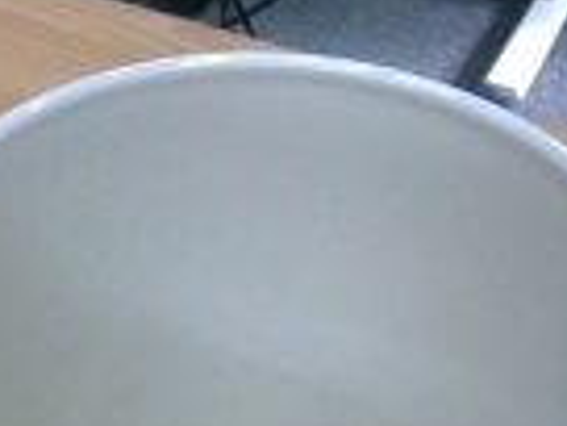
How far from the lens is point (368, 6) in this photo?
5.746ft

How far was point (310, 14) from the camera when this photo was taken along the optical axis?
67.57 inches

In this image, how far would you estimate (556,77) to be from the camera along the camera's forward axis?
1.617 meters

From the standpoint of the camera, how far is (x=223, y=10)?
170.0 cm

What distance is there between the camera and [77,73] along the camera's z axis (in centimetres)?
39.0
